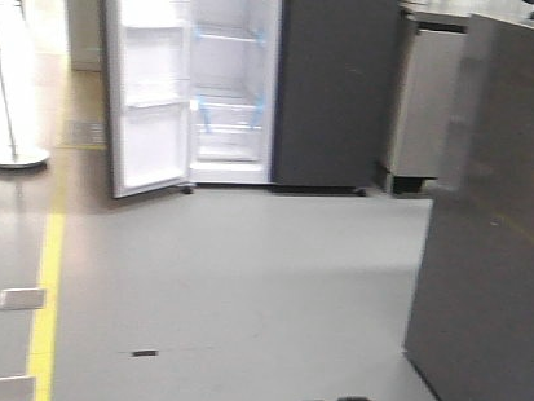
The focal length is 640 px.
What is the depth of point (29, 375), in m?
1.53
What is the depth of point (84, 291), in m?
1.91
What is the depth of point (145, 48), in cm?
228.8
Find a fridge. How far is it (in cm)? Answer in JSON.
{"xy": [232, 91], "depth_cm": 307.5}
